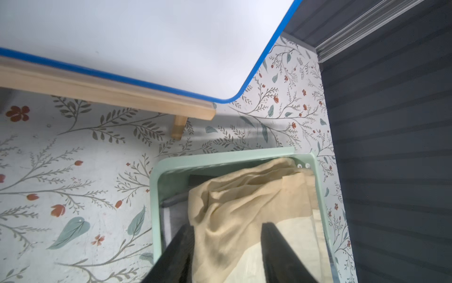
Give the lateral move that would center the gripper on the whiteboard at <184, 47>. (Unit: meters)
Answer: left: 0.03 m
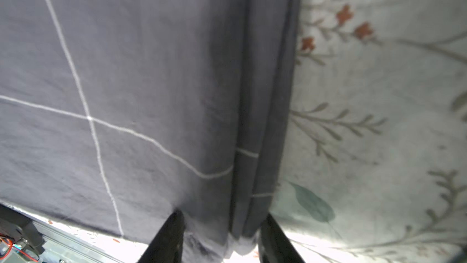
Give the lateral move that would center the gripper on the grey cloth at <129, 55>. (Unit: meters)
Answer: left: 0.03 m
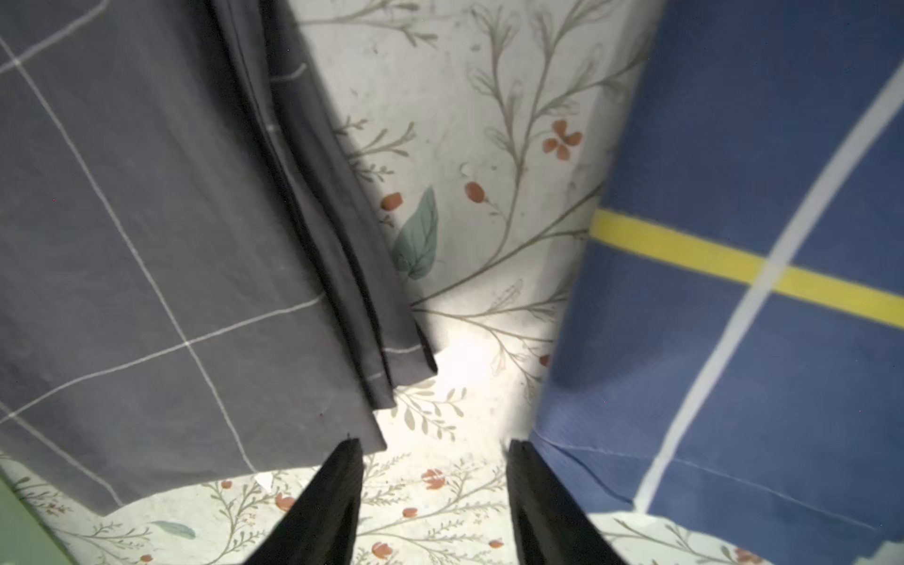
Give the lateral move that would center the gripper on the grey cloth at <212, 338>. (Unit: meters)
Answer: left: 0.09 m
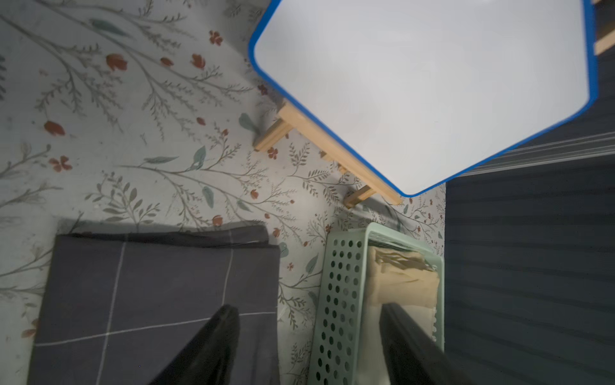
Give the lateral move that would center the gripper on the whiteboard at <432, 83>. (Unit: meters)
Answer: right: 0.12 m
